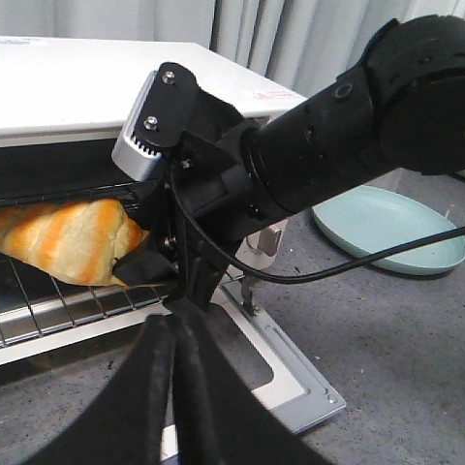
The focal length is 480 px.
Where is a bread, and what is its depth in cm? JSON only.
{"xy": [75, 239], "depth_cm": 33.6}
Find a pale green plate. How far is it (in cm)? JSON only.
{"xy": [367, 220], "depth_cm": 65.7}
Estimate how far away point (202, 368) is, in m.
0.085
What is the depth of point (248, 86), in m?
0.416
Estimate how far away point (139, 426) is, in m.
0.068
